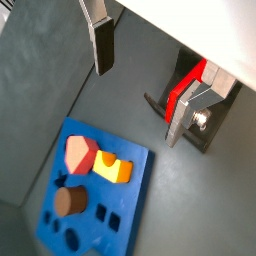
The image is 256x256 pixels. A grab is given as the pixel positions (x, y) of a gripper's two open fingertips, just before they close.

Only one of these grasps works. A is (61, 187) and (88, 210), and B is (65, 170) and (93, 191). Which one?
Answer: A

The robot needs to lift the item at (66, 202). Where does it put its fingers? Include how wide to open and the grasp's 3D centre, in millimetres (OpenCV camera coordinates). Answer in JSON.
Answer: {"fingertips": [[73, 179], [74, 221]], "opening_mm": 61, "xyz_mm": [-105, 109, 318]}

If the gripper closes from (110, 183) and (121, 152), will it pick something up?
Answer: Yes

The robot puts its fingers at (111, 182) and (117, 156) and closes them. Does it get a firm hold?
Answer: Yes

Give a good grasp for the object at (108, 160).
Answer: [[110, 184], [118, 155]]

